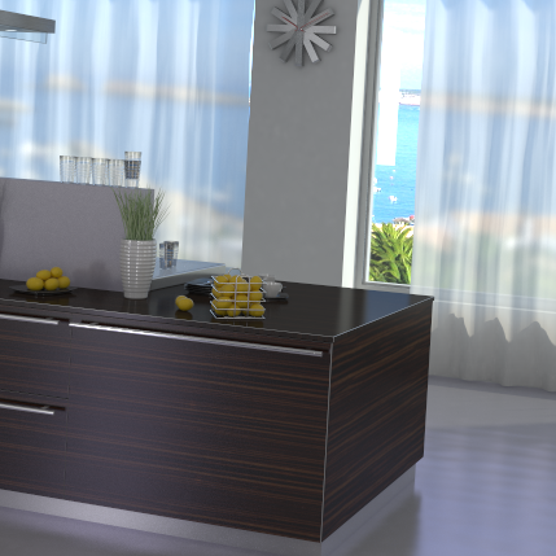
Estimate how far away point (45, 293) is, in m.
4.806
